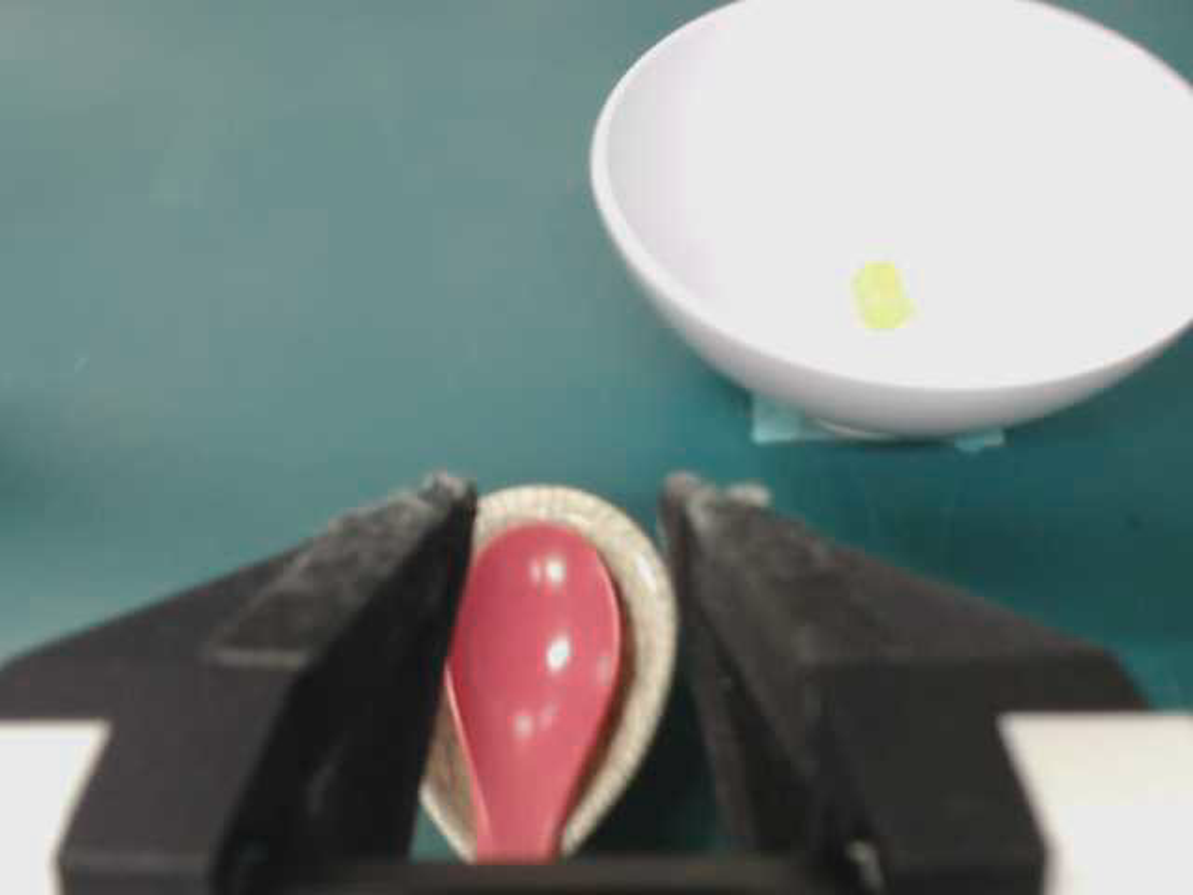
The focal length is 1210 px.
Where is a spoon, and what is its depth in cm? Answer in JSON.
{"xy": [537, 660], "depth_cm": 25.9}
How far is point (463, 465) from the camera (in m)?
0.32
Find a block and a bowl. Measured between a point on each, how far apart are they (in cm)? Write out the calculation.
Block: at (880, 297), depth: about 32.6 cm
Bowl: at (970, 112), depth: about 35.5 cm
Offset across the image: about 6.7 cm
Depth offset = 35.5 - 32.6 = 2.9 cm
Total distance = sqrt(offset across the image^2 + depth offset^2) = sqrt(6.7^2 + 2.9^2) = 7.3 cm
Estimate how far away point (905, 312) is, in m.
0.33
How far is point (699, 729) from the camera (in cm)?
27.4
